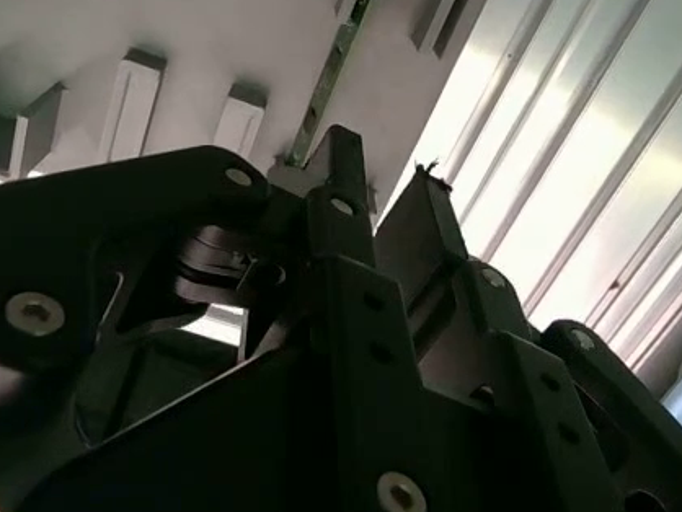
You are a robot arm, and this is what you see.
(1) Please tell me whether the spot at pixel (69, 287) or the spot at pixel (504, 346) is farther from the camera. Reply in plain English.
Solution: That would be the spot at pixel (504, 346).
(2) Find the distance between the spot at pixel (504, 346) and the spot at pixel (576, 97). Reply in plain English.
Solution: About 9.3 inches apart.
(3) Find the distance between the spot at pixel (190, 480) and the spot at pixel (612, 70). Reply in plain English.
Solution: Approximately 11.4 inches.
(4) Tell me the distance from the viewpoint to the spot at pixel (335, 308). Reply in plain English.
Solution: Somewhere near 3.4 inches.
